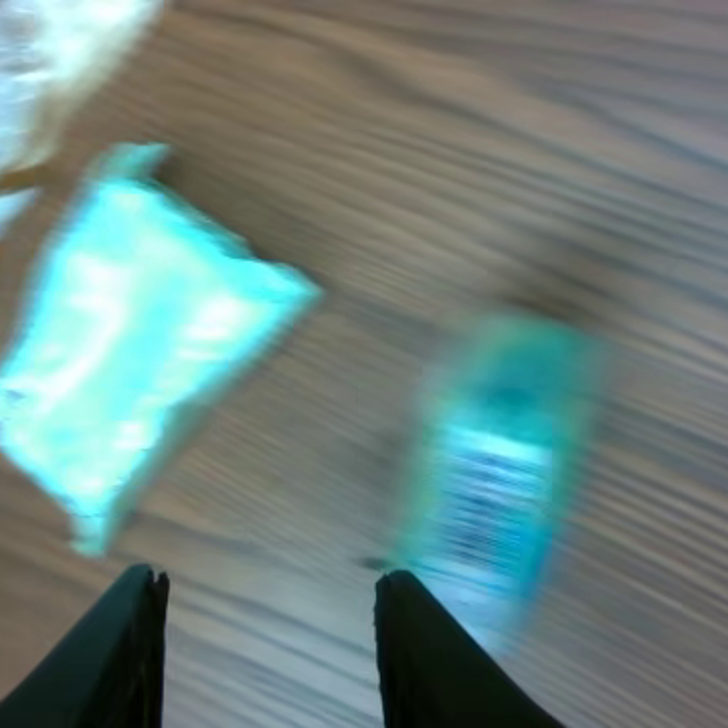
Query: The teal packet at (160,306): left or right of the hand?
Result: The answer is left.
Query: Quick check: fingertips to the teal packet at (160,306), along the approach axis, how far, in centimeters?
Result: 11.5cm from the fingertips.
